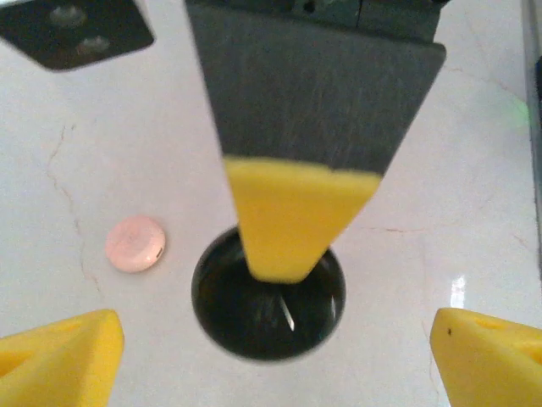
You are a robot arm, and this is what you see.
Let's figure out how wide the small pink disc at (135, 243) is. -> 4.9 cm.
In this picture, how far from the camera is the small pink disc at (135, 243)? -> 27.3 cm.
